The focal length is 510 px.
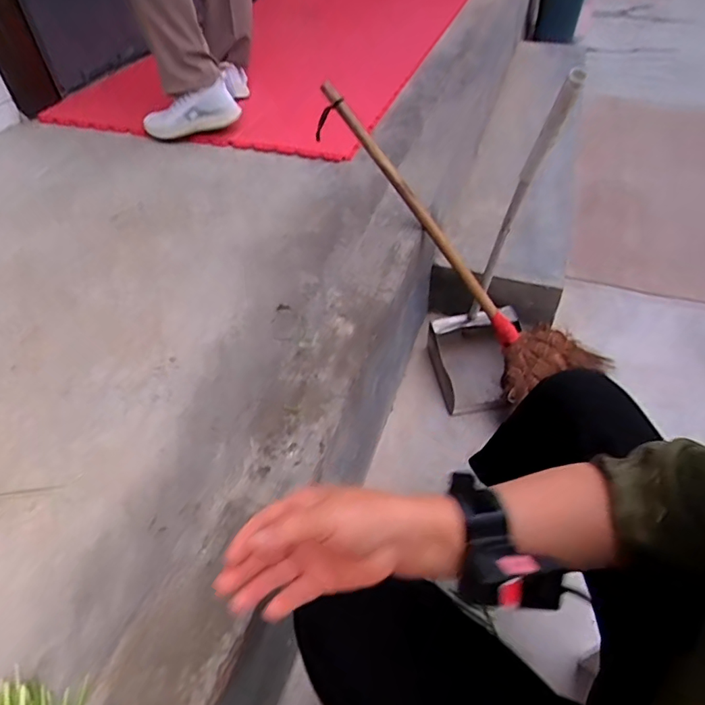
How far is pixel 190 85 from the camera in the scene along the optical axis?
1.24m

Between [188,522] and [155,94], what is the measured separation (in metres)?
1.28

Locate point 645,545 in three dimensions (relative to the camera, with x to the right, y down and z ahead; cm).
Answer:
(20.2, 13.3, 35.0)

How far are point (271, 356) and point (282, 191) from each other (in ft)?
1.68

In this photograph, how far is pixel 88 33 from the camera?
63.11 inches

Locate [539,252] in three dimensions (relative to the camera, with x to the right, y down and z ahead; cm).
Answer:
(54.5, -29.1, 148.6)

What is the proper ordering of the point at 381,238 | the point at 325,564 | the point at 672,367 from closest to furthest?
the point at 325,564
the point at 381,238
the point at 672,367

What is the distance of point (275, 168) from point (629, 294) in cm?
103.3

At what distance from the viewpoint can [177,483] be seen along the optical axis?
25.06 inches

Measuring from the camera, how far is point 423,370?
46.83 inches

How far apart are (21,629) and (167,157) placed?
3.610 ft

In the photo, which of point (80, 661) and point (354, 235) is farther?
point (354, 235)

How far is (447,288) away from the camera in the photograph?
1.27 m

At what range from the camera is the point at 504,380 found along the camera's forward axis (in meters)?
1.05

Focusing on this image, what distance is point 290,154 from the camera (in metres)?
1.26

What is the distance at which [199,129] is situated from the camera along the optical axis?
1315mm

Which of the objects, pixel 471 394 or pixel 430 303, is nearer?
pixel 471 394

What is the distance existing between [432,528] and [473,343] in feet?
3.07

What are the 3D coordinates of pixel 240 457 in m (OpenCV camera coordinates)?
(-0.146, 0.136, 0.660)

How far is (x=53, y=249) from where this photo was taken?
1013 mm

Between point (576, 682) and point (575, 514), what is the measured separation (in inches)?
22.34

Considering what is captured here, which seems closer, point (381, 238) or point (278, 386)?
point (278, 386)

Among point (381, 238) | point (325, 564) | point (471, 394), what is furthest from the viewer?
point (471, 394)
